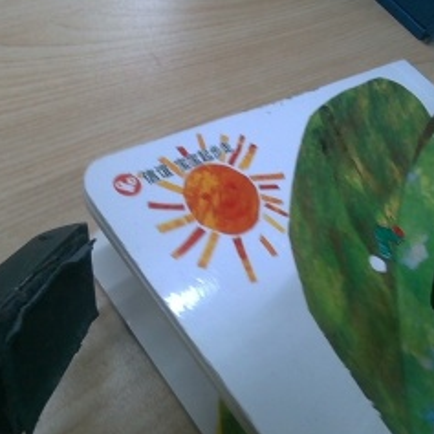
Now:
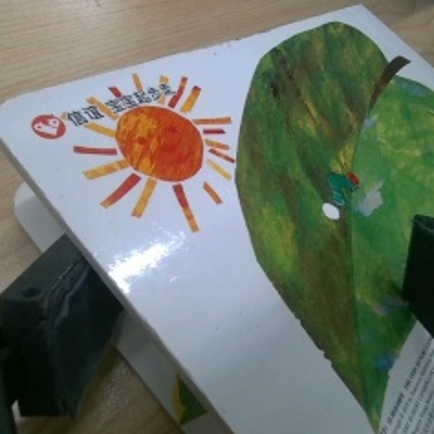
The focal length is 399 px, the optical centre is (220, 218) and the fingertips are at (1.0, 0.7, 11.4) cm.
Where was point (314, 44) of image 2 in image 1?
[359, 101]
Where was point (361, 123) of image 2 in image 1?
[405, 177]
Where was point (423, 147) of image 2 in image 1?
out of view
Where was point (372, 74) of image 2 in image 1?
[415, 128]
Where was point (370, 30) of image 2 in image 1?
[413, 85]
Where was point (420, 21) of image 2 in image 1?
out of view
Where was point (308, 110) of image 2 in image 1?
[355, 165]
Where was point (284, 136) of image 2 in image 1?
[333, 190]
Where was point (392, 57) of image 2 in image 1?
out of view
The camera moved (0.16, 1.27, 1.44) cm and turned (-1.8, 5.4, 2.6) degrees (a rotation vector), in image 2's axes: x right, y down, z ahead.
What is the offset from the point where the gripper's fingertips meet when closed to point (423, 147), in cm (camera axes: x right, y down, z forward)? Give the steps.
In image 1: out of view, so can't triangulate
Estimated depth ≈ 13.9 cm
Right of the camera = (x − centre x) × depth / focal length = (423 − 220) × 13.9 / 399 = 7.1 cm
Down from the camera = (y − centre y) × depth / focal length = (147 − 218) × 13.9 / 399 = -2.5 cm
Offset = (right, down, depth) − fingertips = (7.1, -2.5, 13.9) − (1.0, 0.7, 11.4) = (6.1, -3.2, 2.5) cm
Between the fingers? no
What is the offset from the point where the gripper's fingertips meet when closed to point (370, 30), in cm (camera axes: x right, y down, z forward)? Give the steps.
In image 1: (413, 85)
Lens distortion: small
Corrected for the turn = (413, 85) rotated by (1.8, -5.4, -2.6) degrees = (364, 69)
Shift in y = 69 − 30 = 39 px
Pixels from centre = 69 − 218 = -149 px
Depth = (focal length × move down − pixels from centre × move ahead) / shift = (399 × 1.27 − (-149) × 1.44) / 39 = (506.73 − (-214.56)) / 39 = 721.29 / 39 = 18.5 cm
Right of the camera = (x − centre x) × depth / focal length = (370 − 220) × 18.5 / 399 = 7.0 cm
Down from the camera = (y − centre y) × depth / focal length = (30 − 218) × 18.5 / 399 = -8.7 cm
Offset = (right, down, depth) − fingertips = (7.0, -8.7, 18.5) − (1.0, 0.7, 11.4) = (6.0, -9.4, 7.1) cm
Between the fingers? no
